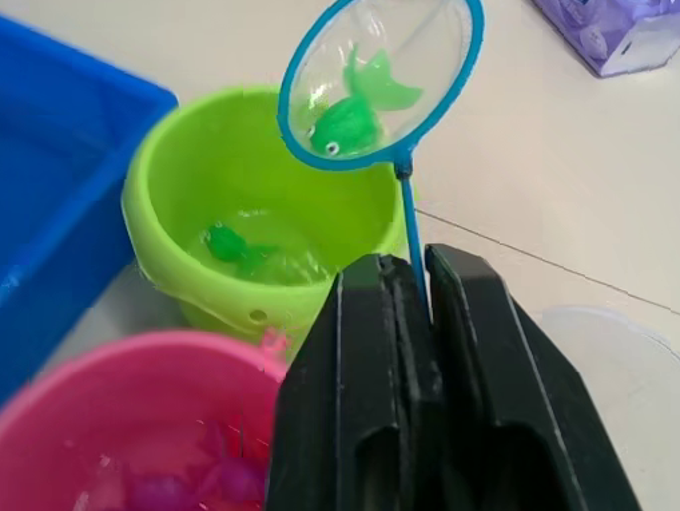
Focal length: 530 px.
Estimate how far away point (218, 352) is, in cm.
17.5
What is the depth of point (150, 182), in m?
0.204
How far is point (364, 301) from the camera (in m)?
0.073
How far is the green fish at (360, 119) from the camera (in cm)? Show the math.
Physical span ~ 3.4 cm
Edges: (342, 154), (390, 65)
Apparent span = sqrt((390 - 342)**2 + (154 - 65)**2) = 101 px
Distance from the camera = focal length * physical span / apparent span = 530 * 3.4 / 101 = 17.8 cm
